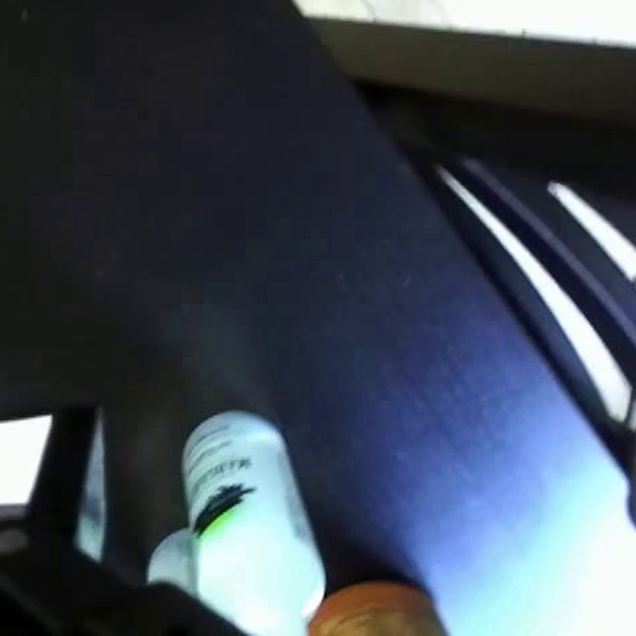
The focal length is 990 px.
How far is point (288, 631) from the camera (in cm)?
34.8
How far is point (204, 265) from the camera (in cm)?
42.5
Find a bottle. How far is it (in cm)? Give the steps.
Pixel: (255, 555)
Opposite edges: (194, 545), (310, 532)
Apparent size = sqrt((310 - 194)^2 + (545 - 532)^2) = 117 px
True size ≈ 4.6 cm
Distance = focal length * true size / apparent size = 990 * 4.6 / 117 = 38.9 cm
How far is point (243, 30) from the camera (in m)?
0.382
